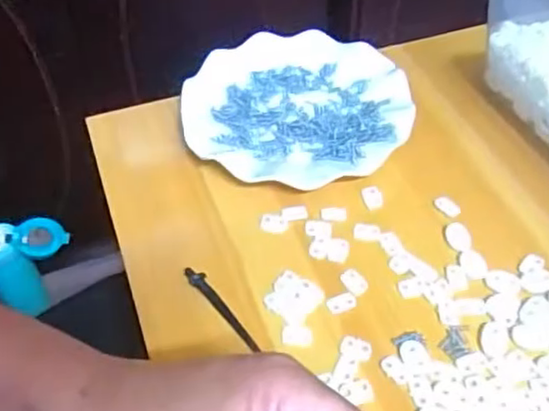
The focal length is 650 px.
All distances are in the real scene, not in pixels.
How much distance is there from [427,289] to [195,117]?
8.85 inches

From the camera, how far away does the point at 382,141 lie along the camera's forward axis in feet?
1.645

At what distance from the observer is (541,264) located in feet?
1.458

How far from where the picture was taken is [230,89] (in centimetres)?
55.8

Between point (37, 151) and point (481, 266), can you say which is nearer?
point (481, 266)

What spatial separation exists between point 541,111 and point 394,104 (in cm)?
11.2

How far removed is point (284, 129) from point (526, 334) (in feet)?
0.791

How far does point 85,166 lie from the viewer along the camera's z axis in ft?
2.834

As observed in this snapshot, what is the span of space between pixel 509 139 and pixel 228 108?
23.3cm

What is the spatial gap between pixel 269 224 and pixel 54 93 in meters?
0.459

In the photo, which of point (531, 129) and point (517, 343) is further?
point (531, 129)

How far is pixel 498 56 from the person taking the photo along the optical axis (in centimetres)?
52.2

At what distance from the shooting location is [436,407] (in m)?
0.377

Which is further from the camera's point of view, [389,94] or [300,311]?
[389,94]

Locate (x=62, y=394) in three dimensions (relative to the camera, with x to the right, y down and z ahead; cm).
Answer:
(-9.0, 8.0, 27.5)

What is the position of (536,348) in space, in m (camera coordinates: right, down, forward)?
(0.162, 0.088, 0.404)

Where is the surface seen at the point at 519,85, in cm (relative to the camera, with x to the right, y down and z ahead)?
(19.3, -9.5, 51.4)

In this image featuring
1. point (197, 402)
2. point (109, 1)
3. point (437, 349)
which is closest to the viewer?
point (197, 402)

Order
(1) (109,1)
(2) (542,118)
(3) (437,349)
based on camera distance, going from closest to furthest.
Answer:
1. (3) (437,349)
2. (2) (542,118)
3. (1) (109,1)

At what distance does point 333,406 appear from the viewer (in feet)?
0.878

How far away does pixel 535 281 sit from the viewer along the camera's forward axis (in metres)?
0.434

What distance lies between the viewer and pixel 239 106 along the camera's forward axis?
1.805 ft

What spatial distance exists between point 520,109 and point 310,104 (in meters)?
0.171
